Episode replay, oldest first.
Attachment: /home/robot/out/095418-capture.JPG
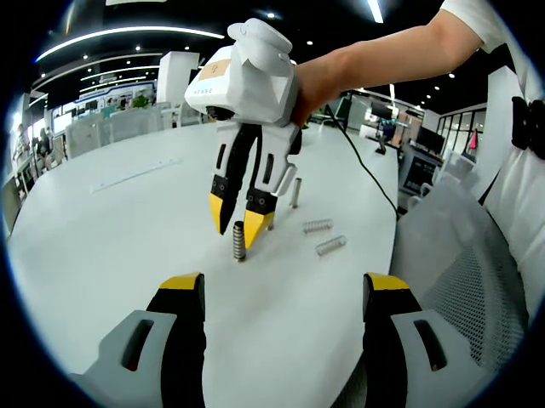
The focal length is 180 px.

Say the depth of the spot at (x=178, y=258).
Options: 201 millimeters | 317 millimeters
201 millimeters

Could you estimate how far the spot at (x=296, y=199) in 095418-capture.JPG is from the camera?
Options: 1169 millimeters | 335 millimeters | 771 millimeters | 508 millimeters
335 millimeters

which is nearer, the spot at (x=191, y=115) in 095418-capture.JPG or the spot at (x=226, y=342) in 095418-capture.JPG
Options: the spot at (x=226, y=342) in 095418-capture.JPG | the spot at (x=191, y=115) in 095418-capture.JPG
the spot at (x=226, y=342) in 095418-capture.JPG

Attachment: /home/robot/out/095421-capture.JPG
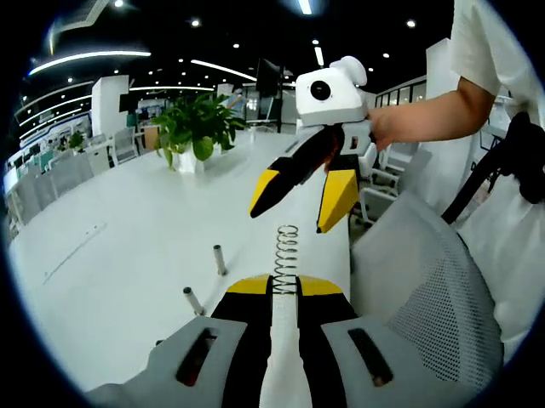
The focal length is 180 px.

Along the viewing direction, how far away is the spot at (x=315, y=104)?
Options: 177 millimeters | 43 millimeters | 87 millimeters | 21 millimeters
177 millimeters

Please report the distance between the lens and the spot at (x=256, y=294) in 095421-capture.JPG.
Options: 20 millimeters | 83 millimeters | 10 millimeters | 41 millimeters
83 millimeters

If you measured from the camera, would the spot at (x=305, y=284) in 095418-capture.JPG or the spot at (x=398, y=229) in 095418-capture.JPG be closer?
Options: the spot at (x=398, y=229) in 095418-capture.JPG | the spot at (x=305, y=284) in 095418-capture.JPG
the spot at (x=305, y=284) in 095418-capture.JPG

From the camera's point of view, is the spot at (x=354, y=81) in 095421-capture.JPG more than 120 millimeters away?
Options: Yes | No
Yes

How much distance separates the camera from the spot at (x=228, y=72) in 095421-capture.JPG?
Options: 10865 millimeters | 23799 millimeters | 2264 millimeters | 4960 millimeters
4960 millimeters

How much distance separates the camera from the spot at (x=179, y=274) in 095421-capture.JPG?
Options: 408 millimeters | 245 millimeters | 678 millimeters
245 millimeters

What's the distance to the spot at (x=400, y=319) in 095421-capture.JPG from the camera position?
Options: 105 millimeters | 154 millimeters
154 millimeters

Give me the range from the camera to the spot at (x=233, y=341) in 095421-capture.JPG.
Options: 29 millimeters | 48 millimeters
48 millimeters

